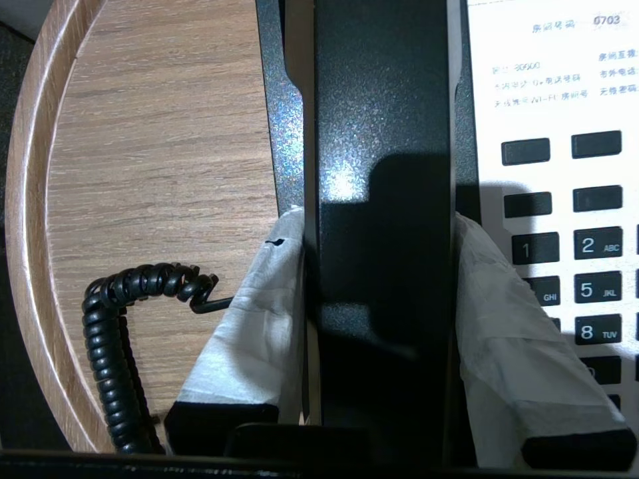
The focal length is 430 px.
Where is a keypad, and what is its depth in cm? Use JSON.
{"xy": [596, 241], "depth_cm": 14.9}
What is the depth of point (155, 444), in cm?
20.0
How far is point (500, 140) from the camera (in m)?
0.147
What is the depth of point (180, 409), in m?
0.074
